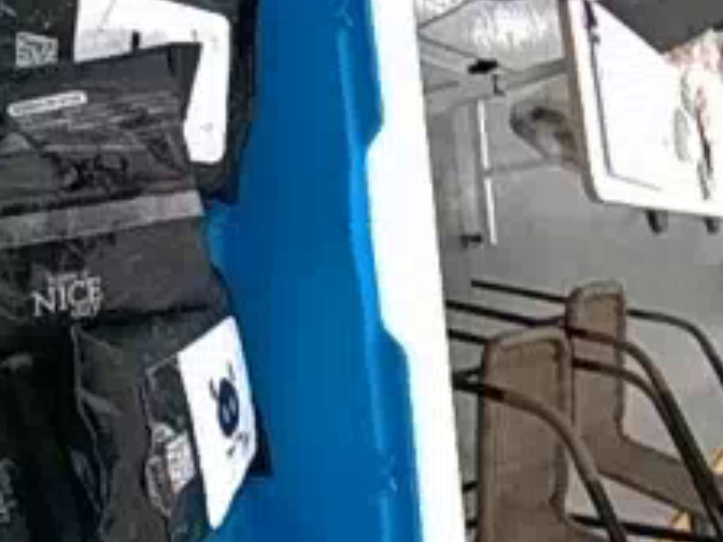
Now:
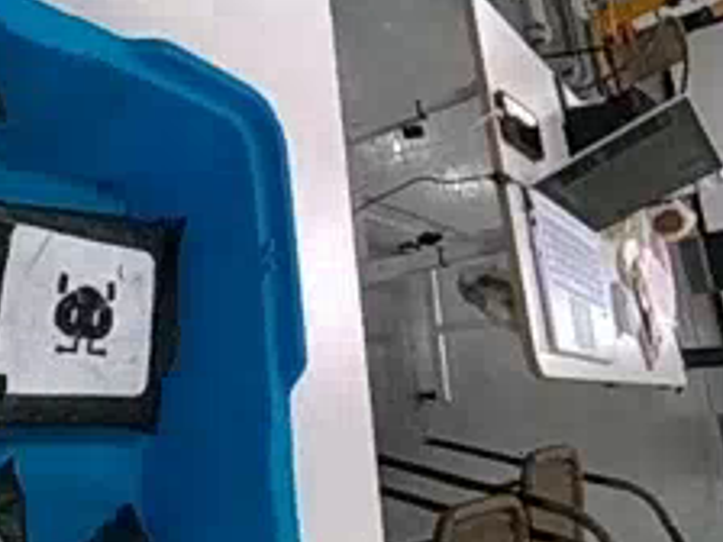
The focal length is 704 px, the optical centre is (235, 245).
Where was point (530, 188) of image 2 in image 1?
[594, 3]
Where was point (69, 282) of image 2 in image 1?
[141, 40]
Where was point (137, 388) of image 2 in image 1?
[214, 155]
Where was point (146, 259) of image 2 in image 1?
[221, 23]
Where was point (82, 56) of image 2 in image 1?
out of view
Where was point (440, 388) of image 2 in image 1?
[486, 231]
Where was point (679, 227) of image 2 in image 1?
out of view
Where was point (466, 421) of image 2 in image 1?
[511, 261]
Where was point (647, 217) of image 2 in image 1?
[716, 43]
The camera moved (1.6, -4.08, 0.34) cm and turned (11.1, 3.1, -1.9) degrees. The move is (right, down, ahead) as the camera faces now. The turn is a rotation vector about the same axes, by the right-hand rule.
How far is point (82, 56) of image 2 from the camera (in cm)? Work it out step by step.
Match in image 1: out of view, so can't triangulate
Depth by eye ≈ 23.6 cm
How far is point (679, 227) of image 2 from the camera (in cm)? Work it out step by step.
Match in image 1: out of view, so can't triangulate
Depth by eye ≈ 174.0 cm
